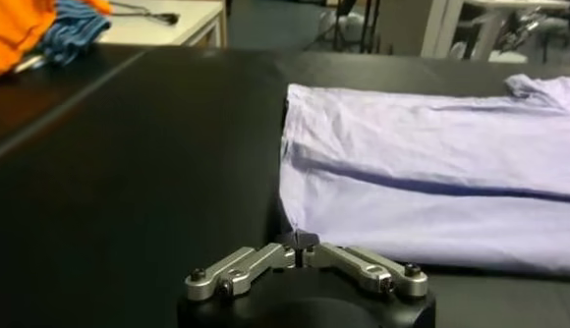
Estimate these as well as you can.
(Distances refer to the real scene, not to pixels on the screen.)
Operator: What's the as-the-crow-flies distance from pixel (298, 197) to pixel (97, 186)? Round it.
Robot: 18 centimeters.
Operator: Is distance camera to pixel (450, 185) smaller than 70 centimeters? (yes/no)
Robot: Yes.
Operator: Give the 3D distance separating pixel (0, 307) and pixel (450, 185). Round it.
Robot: 34 centimeters.
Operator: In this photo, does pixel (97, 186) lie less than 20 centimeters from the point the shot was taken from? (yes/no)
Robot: No.
